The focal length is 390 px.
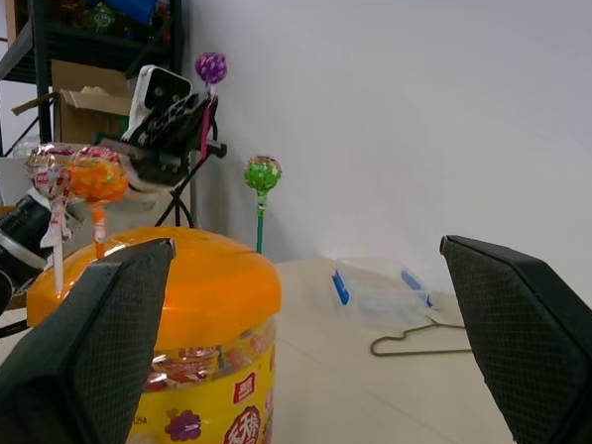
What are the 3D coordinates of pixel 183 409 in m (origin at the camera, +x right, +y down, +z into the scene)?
(-0.057, 0.096, 0.198)

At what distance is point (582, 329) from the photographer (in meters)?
0.06

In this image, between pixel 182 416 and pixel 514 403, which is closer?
pixel 514 403

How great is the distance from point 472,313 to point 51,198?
204mm

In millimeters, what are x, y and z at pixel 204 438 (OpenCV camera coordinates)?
(-48, 115, 205)

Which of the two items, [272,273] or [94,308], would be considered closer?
[94,308]

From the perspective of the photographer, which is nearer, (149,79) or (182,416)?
(182,416)

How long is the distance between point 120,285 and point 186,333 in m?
0.13

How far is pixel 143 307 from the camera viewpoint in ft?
0.26

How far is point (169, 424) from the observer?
19.7 cm

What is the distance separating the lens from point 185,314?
189 mm

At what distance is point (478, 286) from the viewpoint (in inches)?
3.36

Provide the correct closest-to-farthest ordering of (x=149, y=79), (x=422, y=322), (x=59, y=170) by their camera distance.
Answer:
(x=59, y=170)
(x=149, y=79)
(x=422, y=322)

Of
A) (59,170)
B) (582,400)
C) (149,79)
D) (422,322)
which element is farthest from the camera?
(422,322)

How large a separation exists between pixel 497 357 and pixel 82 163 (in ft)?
0.67

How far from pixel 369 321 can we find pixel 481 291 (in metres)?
0.56

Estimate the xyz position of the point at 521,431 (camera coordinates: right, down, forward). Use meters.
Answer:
(0.041, 0.038, 0.071)

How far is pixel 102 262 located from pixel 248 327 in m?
0.14

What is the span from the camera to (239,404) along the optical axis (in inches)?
8.44

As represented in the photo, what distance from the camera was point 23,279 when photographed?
1.133 feet

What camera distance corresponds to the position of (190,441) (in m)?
0.20

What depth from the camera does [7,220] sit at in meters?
0.34
